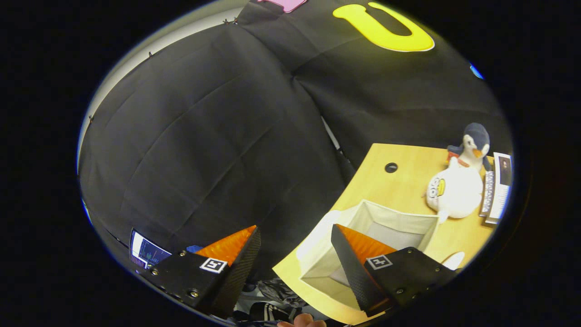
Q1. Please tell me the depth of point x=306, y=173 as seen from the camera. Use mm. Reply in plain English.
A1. In this image, the depth of point x=306, y=173 is roughly 898 mm.

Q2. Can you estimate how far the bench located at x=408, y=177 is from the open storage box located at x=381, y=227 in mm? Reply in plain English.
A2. The real-world distance between the open storage box located at x=381, y=227 and the bench located at x=408, y=177 is approximately 234 mm.

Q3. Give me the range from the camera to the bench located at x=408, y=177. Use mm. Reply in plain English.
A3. Relative to the camera, the bench located at x=408, y=177 sits at a depth of 432 mm.

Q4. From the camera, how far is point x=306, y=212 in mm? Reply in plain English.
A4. Along the camera's viewing axis, point x=306, y=212 is 970 mm out.

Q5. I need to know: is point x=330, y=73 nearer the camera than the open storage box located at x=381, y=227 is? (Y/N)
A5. N

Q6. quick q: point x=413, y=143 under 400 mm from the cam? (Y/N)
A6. N

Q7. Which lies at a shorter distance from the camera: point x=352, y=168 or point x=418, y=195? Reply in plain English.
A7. Between point x=352, y=168 and point x=418, y=195, the one closer to the camera is point x=418, y=195.

